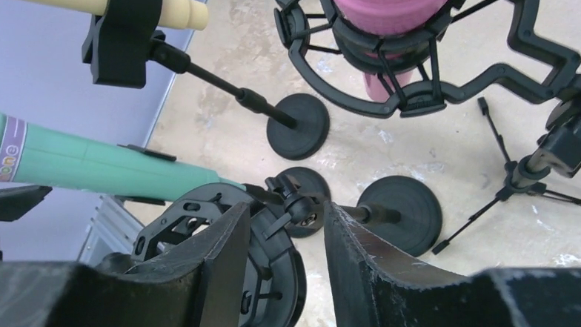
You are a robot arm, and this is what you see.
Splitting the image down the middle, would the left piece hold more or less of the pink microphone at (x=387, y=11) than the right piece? Less
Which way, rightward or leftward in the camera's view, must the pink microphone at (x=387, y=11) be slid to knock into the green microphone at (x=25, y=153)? Leftward
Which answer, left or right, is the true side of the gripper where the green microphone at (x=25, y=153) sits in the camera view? Left
